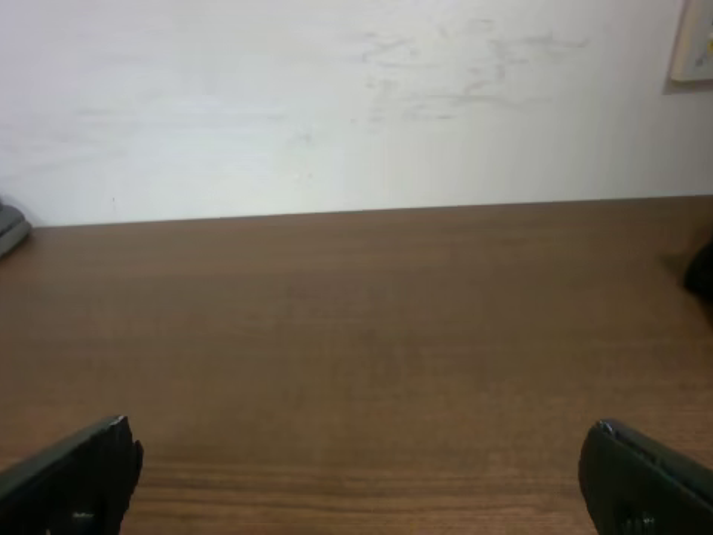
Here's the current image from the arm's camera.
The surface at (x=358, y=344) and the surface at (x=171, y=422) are 15.0 centimeters apart.
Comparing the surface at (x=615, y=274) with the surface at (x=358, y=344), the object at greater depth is the surface at (x=615, y=274).
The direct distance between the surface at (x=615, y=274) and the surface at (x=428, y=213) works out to 22.9 centimeters.
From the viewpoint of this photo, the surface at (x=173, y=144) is 59.7 centimeters away.
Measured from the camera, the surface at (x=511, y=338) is 38.6 centimeters away.
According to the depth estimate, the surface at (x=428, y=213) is 60.6 centimeters from the camera.
